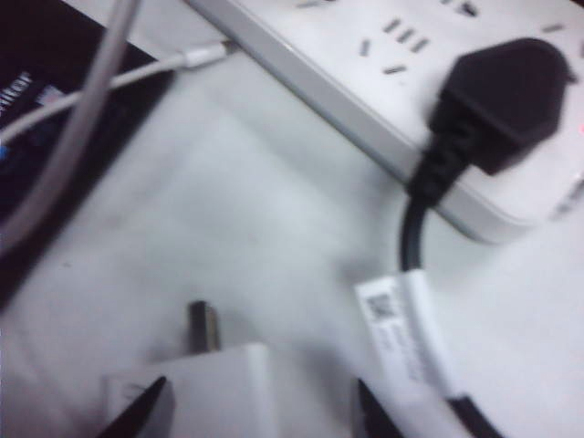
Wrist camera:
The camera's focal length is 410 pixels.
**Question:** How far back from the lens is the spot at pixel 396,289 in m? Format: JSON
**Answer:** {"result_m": 0.111}

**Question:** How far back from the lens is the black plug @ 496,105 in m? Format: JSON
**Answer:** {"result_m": 0.111}

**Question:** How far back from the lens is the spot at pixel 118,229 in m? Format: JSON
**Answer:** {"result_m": 0.148}

